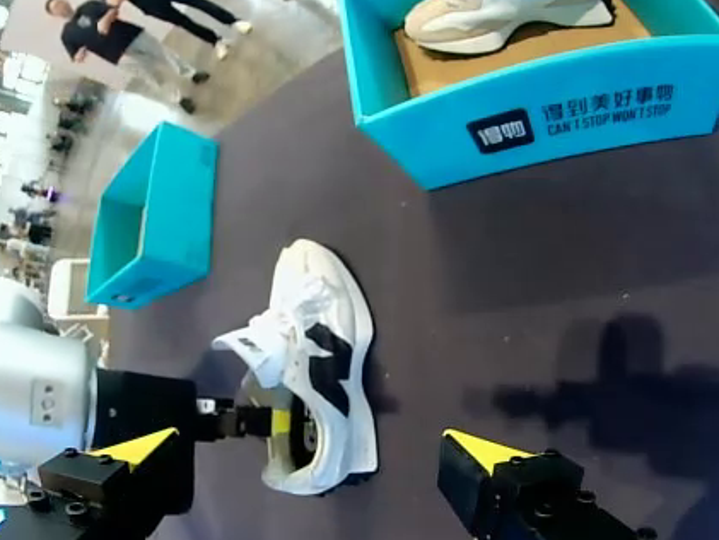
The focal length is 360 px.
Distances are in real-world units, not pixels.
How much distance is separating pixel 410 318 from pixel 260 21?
3.089m

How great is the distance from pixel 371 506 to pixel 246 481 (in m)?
0.222

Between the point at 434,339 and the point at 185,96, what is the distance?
3189 mm

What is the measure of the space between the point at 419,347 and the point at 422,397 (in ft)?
0.170

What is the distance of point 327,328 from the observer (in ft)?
1.200

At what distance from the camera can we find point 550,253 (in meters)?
0.312

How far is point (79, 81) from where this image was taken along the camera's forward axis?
14.493ft

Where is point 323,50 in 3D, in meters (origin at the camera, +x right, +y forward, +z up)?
(-0.168, 1.850, 1.313)

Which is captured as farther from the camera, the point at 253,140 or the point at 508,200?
the point at 253,140

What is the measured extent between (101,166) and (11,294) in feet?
17.280

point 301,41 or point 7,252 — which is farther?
point 7,252

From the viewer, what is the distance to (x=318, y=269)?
387 millimetres

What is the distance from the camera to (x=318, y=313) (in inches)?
14.64

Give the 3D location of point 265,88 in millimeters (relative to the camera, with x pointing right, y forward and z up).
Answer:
(-572, 2088, 1209)

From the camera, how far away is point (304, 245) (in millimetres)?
416

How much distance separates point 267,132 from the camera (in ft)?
1.962

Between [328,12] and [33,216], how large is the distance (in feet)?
20.089

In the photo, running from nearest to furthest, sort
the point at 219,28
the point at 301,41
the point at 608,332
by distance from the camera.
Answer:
the point at 608,332 < the point at 301,41 < the point at 219,28

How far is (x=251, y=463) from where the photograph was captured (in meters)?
0.457

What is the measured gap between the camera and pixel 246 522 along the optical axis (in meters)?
0.438

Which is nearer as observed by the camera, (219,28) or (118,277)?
(118,277)

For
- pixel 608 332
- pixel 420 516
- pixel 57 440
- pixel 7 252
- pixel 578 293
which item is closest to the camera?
pixel 57 440

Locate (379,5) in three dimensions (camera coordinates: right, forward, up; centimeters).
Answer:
(4.4, 42.4, 38.8)
